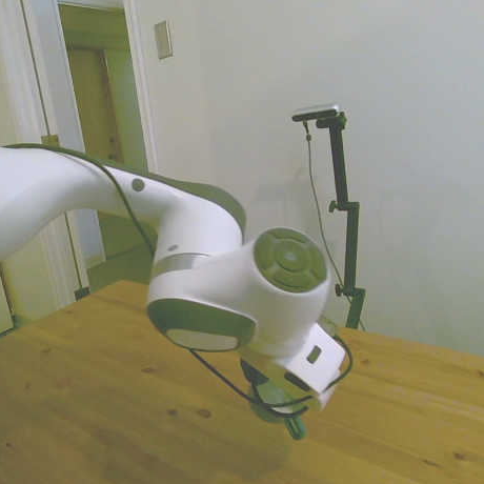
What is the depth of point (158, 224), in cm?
47.4
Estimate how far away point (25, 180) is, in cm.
35.2
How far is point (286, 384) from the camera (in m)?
0.52
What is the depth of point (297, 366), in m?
0.45
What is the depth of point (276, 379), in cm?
53.0
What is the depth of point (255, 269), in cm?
35.9
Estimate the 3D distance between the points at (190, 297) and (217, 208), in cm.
10.9
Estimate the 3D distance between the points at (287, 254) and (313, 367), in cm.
16.4
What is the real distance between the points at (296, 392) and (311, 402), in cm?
2.2
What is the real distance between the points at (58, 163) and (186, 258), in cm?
15.1
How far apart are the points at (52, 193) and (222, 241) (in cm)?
17.2
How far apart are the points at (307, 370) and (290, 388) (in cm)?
8.1
